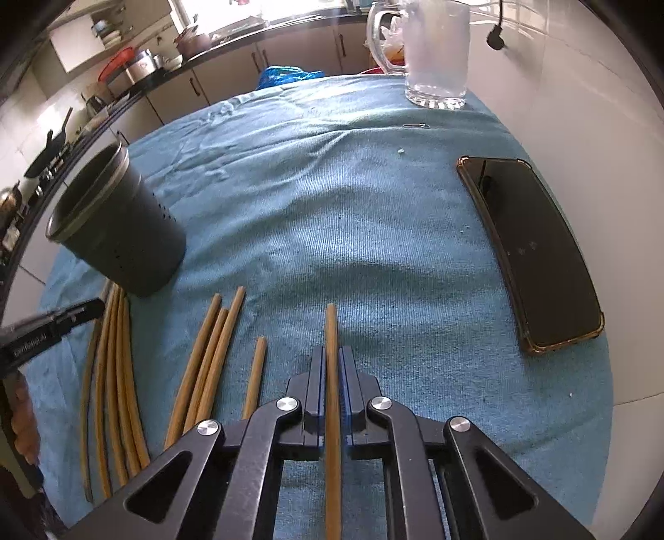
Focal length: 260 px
Prompt: which of point <214, 130> and the black phone seen at <535, 253> does the camera see from farther away
Response: point <214, 130>

Prompt: Distance between the dark perforated utensil holder seen at <120, 245> and point <421, 208> please
[centimeters] Roughly is fine.
Response: about 21 centimeters

Prompt: Estimate the real-world distance between the black phone seen at <535, 253> and point <398, 304>. [centimeters] Roughly is fine.
Response: about 10 centimeters

Prompt: For this image, determine the depth of the dark perforated utensil holder seen at <120, 245>. [centimeters] Roughly is fine.
Response: about 12 centimeters

Prompt: Determine the distance from point <165, 357> to point <338, 204>. [centimeters] Roughly is fine.
Response: about 16 centimeters

Prompt: how far away is point <338, 204> from the camera in this shot
[centimeters] Roughly is fine.
Response: about 18 centimeters

Prompt: Between point <421, 208> and point <398, 304>, which is nearer the lens?
Response: point <398, 304>

